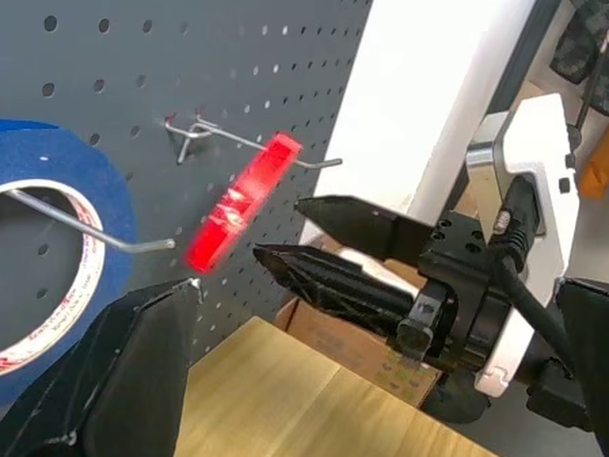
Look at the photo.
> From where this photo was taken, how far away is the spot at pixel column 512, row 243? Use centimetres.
17.0 centimetres.
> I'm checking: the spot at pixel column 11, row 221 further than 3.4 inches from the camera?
Yes.
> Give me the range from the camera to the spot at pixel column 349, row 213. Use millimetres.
265 millimetres.
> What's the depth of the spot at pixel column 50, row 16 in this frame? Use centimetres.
20.6 centimetres.
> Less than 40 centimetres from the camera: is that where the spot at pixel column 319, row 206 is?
Yes.
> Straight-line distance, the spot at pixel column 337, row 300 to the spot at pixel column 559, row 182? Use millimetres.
100 millimetres.
